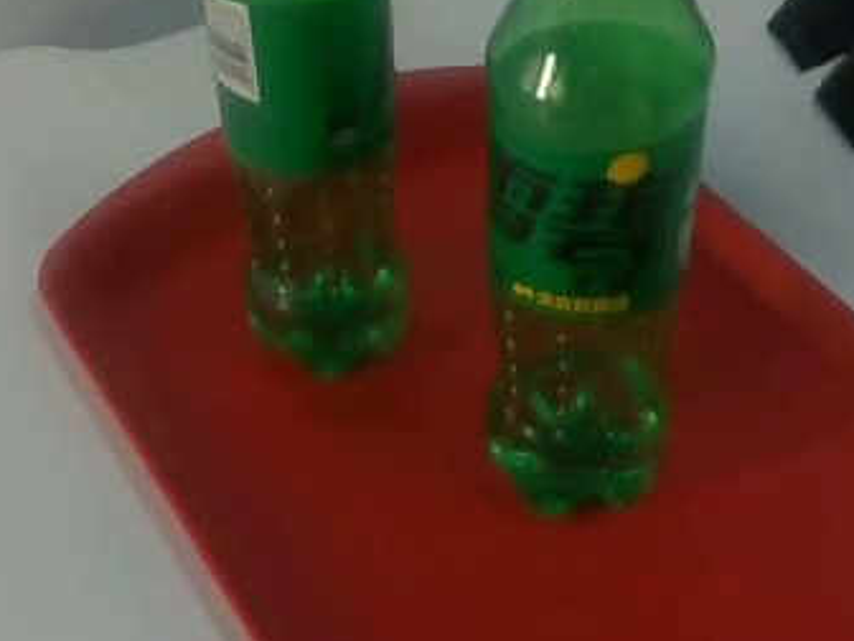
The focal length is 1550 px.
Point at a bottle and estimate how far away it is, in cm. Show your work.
Pixel: (598, 47)
Opposite edges: (491, 188), (695, 188)
Size in pixels = 695 - 491 = 204 px
Real size ≈ 5.7 cm
Depth = focal length · real size / size in pixels = 1550 · 5.7 / 204 = 43.3 cm
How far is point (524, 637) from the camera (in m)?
0.502
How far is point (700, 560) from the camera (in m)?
0.519
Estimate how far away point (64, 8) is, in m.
0.750
